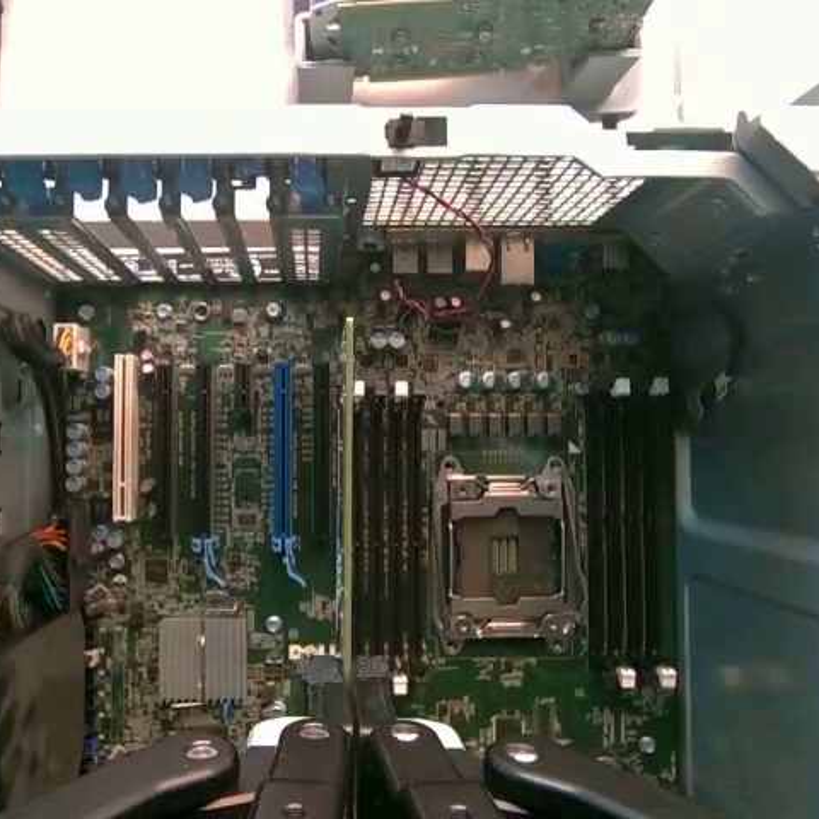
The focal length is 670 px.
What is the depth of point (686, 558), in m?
0.344
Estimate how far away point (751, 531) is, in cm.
29.6
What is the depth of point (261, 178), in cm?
25.4
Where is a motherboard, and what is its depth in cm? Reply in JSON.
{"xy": [408, 470], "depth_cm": 35.3}
